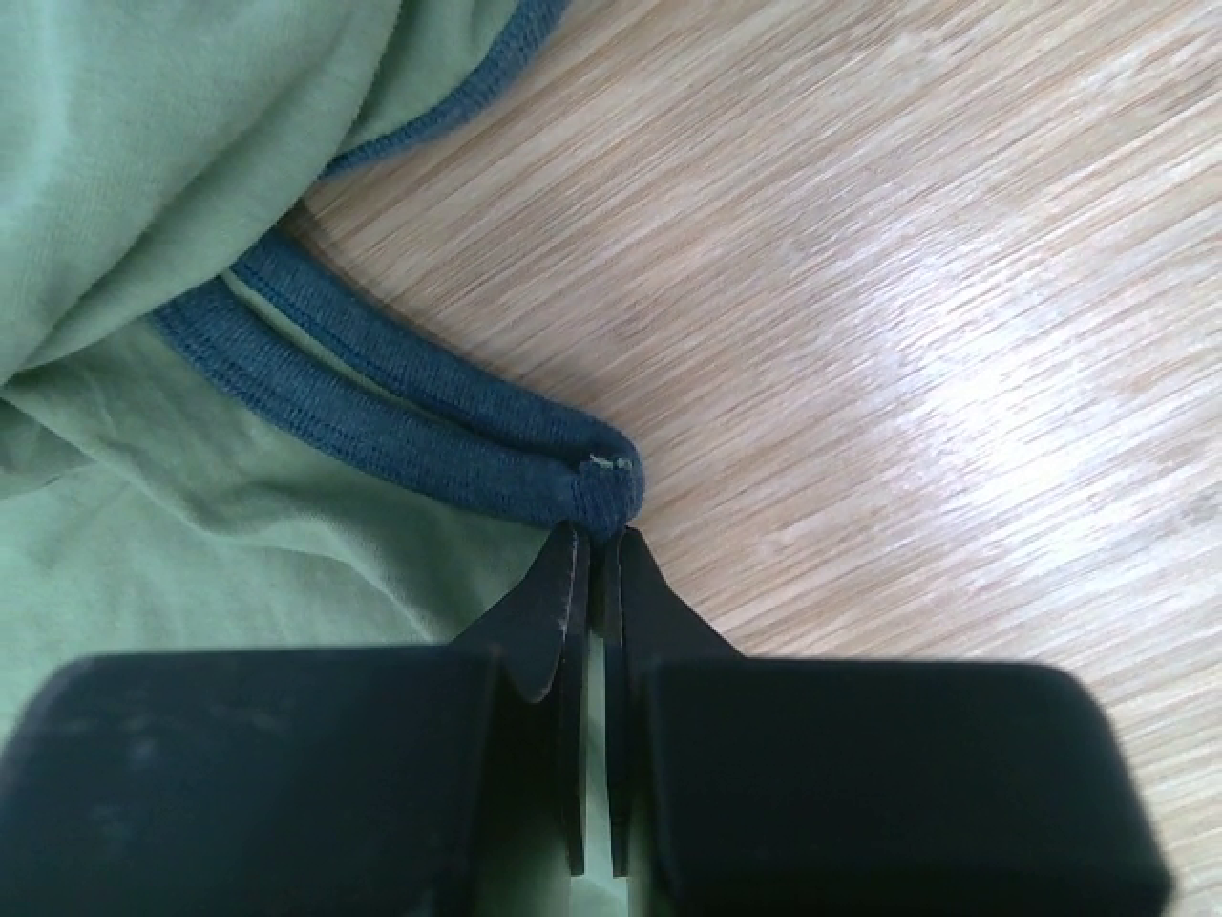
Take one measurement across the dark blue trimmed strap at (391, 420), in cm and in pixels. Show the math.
Actual size ~ 3.2 cm
Opposite edges: (363, 469), (434, 345)
Apparent size = sqrt((434 - 363)**2 + (469 - 345)**2) = 143 px
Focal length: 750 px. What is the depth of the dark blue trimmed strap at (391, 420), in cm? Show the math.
Distance from the camera = focal length * actual size / apparent size = 750 * 3.2 / 143 = 16.8 cm
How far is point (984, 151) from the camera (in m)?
0.139
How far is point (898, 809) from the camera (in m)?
0.030
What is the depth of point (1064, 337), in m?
0.142
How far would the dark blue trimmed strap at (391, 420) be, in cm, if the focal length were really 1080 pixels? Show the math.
Distance from the camera = focal length * actual size / apparent size = 1080 * 3.2 / 143 = 24.2 cm
